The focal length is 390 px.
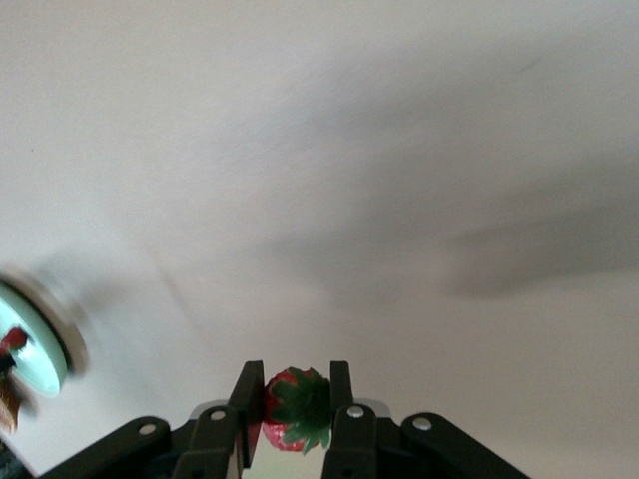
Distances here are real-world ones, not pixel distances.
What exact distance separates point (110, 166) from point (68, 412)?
55.7cm

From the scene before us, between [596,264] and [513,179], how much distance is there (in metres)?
0.057

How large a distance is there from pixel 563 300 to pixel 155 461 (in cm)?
19.6

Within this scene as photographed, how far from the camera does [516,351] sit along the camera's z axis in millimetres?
223

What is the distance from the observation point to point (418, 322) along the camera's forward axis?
0.245 meters

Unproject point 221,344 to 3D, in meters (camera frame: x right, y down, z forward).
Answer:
(-0.093, 0.096, 0.355)

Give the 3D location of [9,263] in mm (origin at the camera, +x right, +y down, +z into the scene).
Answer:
(-407, 30, 498)

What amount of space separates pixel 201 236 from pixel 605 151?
258 millimetres

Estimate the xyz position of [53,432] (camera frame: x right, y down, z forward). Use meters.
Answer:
(-0.522, 0.373, 0.744)

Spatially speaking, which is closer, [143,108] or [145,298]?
[143,108]

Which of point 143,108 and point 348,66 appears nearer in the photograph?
point 348,66

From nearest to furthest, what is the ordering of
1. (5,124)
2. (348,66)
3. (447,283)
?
(348,66) < (447,283) < (5,124)

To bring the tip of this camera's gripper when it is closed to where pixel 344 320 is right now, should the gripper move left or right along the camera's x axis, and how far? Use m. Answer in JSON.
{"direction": "right", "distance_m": 0.027}

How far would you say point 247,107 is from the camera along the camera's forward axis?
9.13 inches

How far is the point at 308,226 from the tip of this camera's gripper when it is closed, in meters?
0.111

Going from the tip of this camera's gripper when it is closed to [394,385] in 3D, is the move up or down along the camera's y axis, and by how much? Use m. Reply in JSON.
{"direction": "down", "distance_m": 0.045}

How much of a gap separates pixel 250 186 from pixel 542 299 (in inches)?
7.32

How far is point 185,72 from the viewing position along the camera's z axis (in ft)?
0.790

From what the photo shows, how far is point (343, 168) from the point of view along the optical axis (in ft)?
0.725

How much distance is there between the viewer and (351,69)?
7.66 inches

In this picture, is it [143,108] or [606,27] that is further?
[143,108]

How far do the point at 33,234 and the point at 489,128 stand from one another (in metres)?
0.477

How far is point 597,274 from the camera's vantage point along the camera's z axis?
185mm

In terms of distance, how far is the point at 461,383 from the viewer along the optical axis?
25.0cm

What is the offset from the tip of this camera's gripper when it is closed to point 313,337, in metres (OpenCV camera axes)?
(0.004, 0.014, 0.131)

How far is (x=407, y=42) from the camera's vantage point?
177mm

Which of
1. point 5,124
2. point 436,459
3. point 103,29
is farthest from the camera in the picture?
point 5,124
